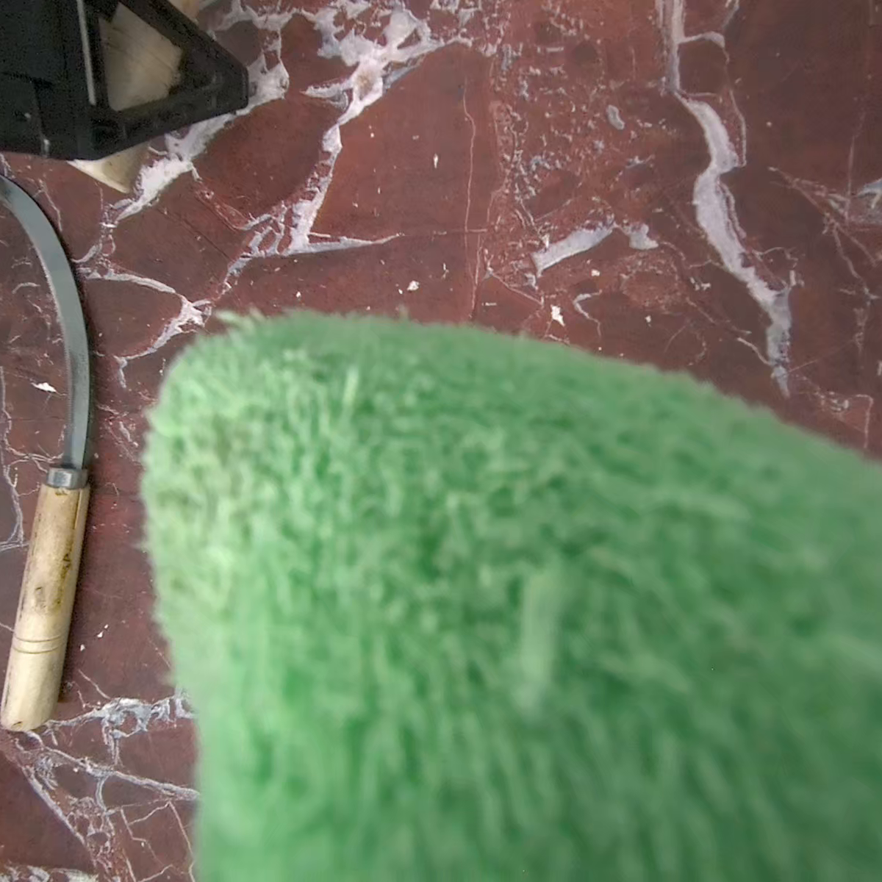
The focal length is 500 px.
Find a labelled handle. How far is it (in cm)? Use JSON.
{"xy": [56, 534], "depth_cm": 25.7}
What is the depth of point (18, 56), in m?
0.144
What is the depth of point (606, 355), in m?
0.209
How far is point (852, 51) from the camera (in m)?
0.183
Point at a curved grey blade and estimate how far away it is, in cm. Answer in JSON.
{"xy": [2, 188], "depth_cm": 27.0}
